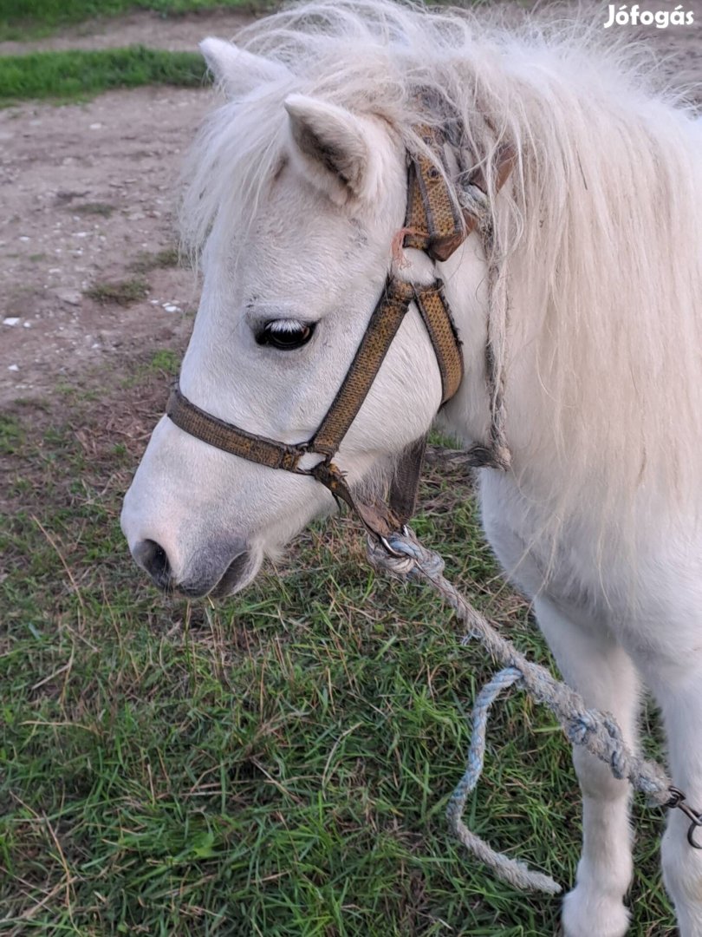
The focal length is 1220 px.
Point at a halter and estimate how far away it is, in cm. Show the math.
Position in the image: (383, 325)
Endpoints: (304, 471), (503, 153)
Apparent span = sqrt((503 - 304)**2 + (471 - 153)**2) = 375 px
Real span ~ 28.0 cm
Depth = focal length * real span / apparent span = 1220 * 28.0 / 375 = 91.1 cm
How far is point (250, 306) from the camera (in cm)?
89.1
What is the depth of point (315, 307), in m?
0.888
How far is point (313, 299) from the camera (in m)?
0.885
